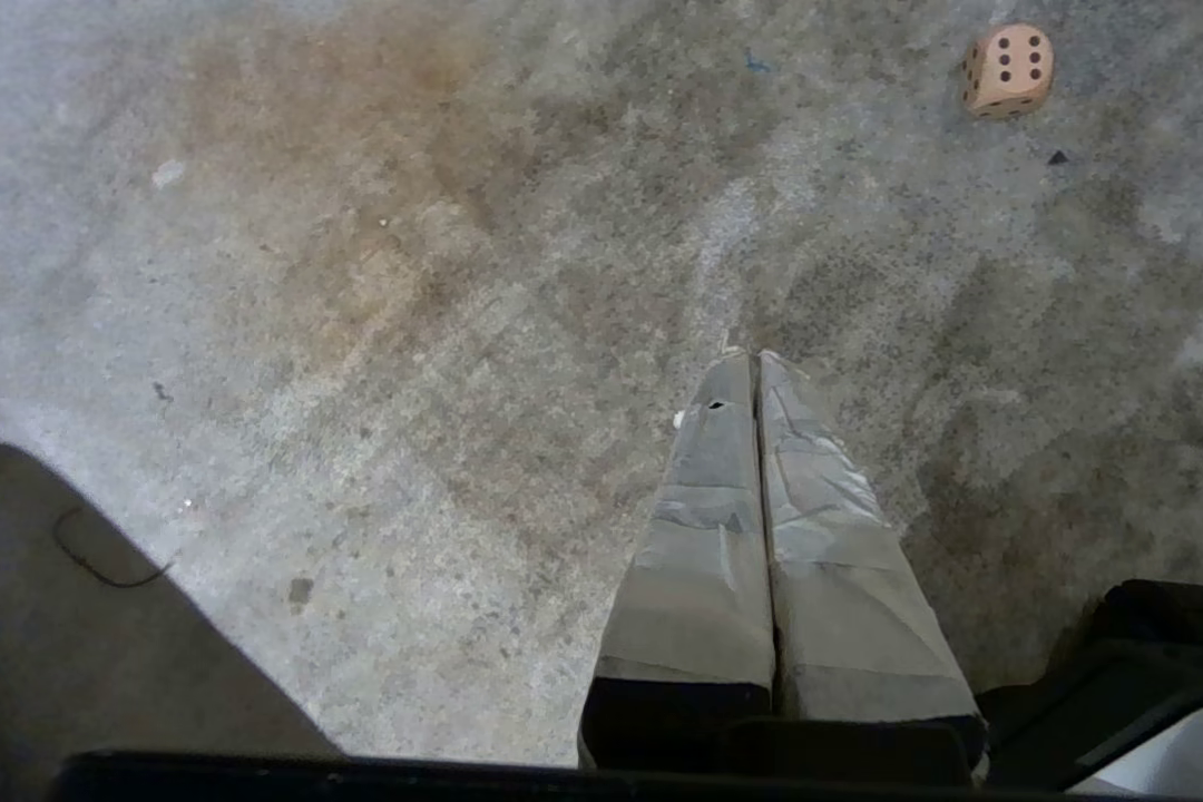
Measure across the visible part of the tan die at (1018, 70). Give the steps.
Physical size: about 5.9 cm
Opposite edges: (964, 70), (1052, 70)
Size in pixels = 1052 - 964 = 88 px
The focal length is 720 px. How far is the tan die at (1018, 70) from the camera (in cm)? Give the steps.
Depth = focal length * physical size / size in pixels = 720 * 5.9 / 88 = 48.3 cm
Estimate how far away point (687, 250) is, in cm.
56.6
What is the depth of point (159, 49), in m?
0.57
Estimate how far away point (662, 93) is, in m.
0.56
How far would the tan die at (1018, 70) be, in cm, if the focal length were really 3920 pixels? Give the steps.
Depth = focal length * physical size / size in pixels = 3920 * 5.9 / 88 = 262.8 cm
